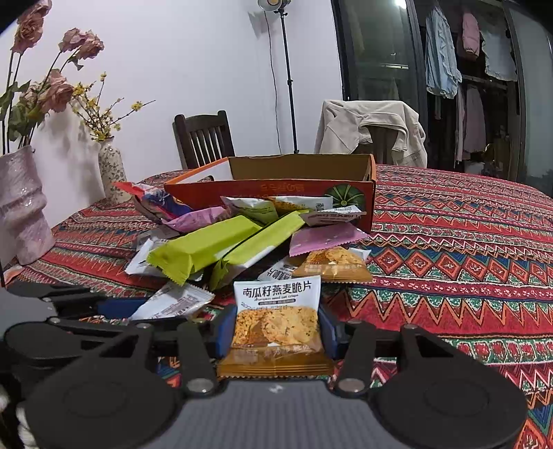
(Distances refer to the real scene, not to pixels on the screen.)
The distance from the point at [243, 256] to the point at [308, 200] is 11.8cm.
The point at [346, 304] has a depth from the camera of 21.5cm.
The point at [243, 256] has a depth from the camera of 22.7cm.
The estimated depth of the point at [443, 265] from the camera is 24.3cm.
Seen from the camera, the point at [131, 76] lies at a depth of 67.8cm.
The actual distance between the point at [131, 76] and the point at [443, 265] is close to 107.2cm.
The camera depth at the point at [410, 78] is 154.0cm.
